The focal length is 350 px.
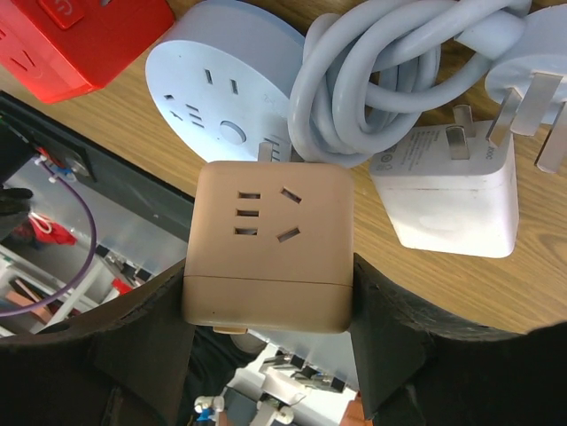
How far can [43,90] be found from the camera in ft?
0.543

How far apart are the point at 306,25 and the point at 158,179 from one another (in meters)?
0.260

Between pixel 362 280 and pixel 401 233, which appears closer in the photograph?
pixel 362 280

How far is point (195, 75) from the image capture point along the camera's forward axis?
14.8cm

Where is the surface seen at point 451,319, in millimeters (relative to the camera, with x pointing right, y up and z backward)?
(38, -23, -79)

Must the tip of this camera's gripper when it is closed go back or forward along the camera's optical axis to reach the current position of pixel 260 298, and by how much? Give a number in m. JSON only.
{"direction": "back", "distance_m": 0.035}

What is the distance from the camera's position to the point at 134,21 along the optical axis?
154 millimetres

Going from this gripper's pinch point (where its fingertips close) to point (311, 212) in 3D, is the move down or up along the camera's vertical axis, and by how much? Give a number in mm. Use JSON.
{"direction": "up", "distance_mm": 20}

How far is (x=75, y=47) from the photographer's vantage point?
0.447ft

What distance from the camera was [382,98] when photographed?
112 millimetres

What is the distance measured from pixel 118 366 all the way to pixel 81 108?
295 millimetres

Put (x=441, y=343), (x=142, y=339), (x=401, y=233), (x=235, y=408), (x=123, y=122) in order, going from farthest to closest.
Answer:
(x=235, y=408) → (x=123, y=122) → (x=401, y=233) → (x=142, y=339) → (x=441, y=343)

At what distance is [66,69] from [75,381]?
12.9 cm

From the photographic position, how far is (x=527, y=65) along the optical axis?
3.65 inches

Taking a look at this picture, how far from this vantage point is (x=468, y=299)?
0.270 meters

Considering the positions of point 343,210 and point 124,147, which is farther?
point 124,147

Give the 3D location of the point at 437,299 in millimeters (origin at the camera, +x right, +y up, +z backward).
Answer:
(128, -71, -293)

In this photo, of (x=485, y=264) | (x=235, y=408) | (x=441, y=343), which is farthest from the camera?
(x=235, y=408)

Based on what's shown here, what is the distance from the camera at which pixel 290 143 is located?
15.2 cm

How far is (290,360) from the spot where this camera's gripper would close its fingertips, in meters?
0.731

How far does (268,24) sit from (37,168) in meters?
0.531

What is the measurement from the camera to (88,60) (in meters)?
0.141

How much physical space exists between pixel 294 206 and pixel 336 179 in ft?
0.057

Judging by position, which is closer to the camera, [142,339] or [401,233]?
[142,339]

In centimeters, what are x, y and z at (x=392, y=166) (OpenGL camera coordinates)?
(4.6, 2.1, -15.1)

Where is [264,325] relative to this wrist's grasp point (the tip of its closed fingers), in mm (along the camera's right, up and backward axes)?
(-2, -17, 35)

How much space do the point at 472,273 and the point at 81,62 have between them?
9.96 inches
